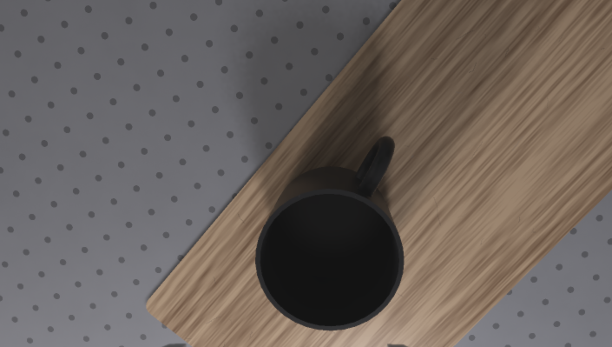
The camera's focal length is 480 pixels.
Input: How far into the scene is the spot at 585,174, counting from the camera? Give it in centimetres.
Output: 35
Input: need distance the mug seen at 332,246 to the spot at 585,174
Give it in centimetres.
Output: 20
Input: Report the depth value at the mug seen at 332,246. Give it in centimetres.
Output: 37
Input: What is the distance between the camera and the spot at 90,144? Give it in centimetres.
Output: 37
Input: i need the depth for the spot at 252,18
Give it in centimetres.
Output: 35
